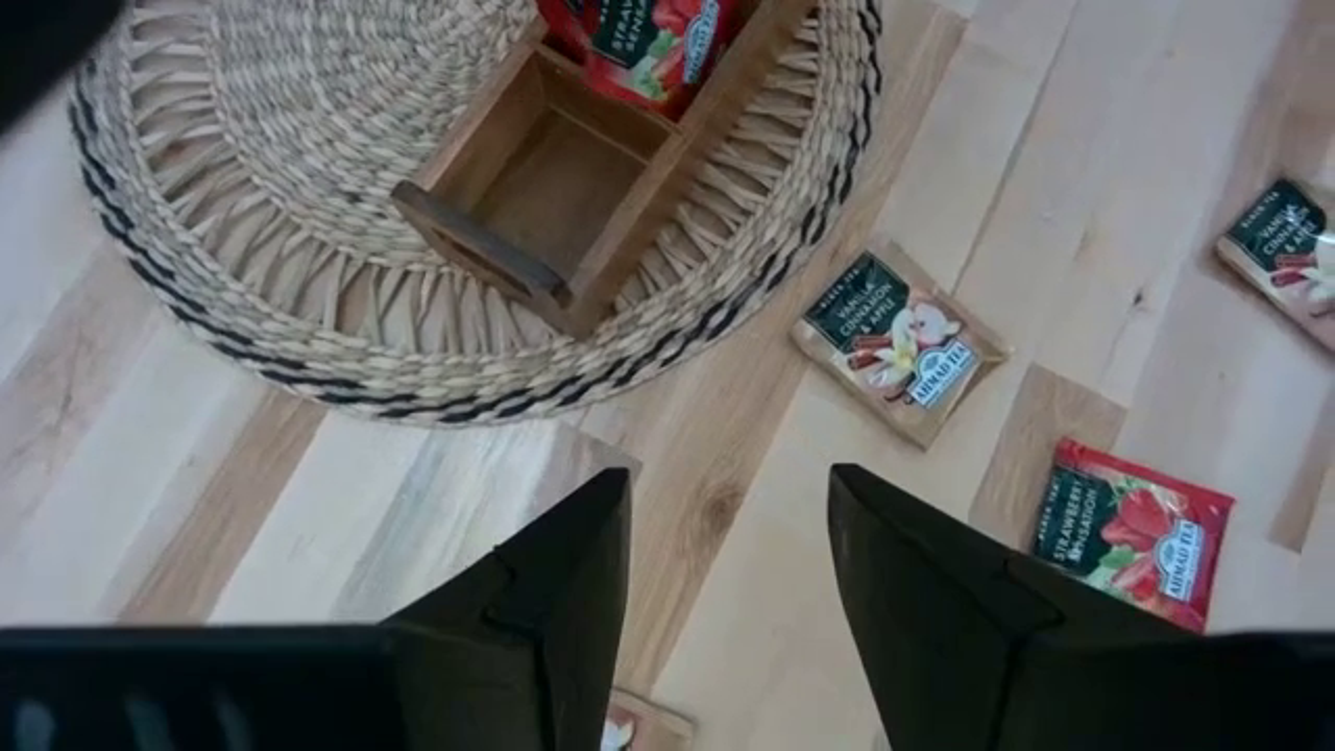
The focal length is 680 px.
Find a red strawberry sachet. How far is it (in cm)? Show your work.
Pixel: (1133, 522)
Edge pixels: (1044, 503), (1214, 565)
Size in the image = √((1214 - 1044)² + (565 - 503)²) = 181 px
Physical size ≈ 7.4 cm
Distance from the camera = focal length × physical size / size in the image = 680 × 7.4 / 181 = 27.8 cm
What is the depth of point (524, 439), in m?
0.29
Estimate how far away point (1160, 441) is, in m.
0.29
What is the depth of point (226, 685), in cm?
3.5
